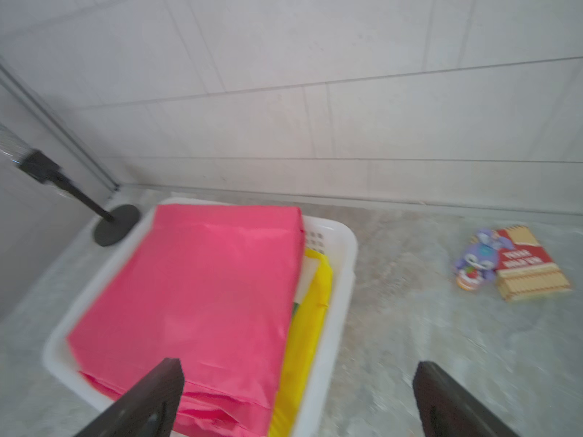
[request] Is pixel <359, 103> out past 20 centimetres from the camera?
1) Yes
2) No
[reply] 1
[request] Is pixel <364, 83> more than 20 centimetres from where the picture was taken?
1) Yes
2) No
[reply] 1
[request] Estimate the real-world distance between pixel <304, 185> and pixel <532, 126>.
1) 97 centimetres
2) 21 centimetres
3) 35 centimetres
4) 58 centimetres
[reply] 3
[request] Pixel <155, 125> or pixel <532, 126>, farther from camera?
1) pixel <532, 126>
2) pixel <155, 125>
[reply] 2
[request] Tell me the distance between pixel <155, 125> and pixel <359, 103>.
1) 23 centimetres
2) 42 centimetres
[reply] 2
